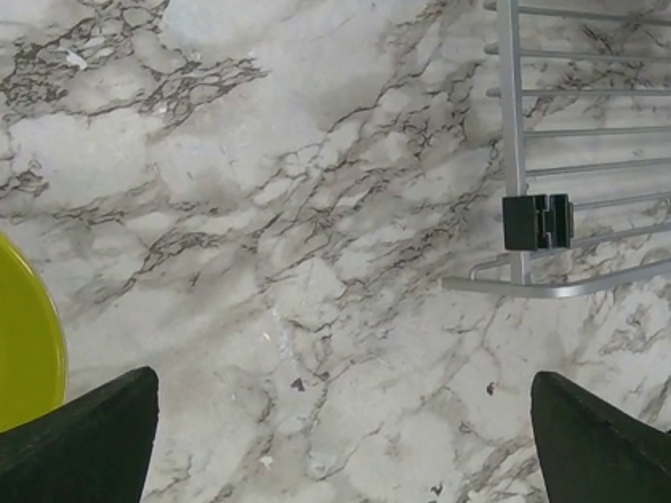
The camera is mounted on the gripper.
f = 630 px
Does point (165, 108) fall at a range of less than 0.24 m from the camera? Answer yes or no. No
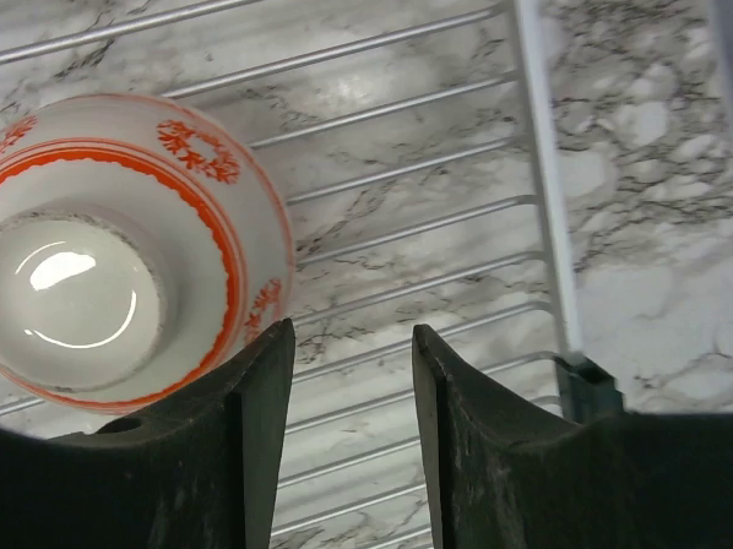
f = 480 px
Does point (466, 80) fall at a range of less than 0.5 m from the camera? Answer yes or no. Yes
